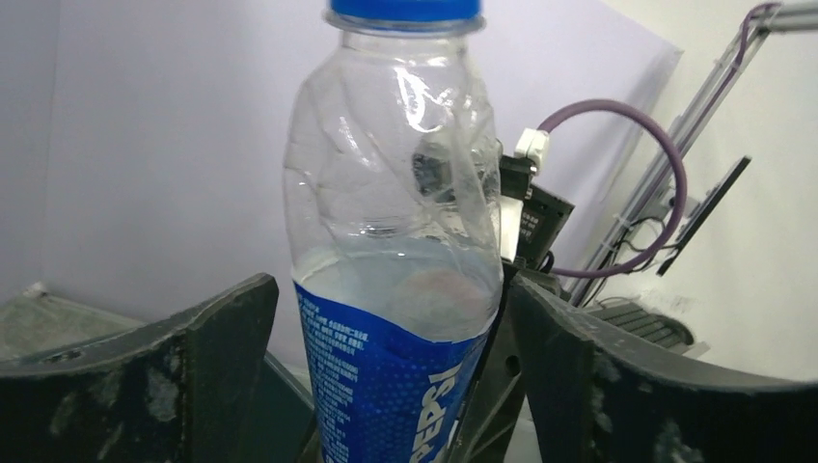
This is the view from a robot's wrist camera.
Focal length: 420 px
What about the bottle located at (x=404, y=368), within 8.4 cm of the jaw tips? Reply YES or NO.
YES
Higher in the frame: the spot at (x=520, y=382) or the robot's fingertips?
the robot's fingertips
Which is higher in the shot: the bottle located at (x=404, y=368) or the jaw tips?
the jaw tips
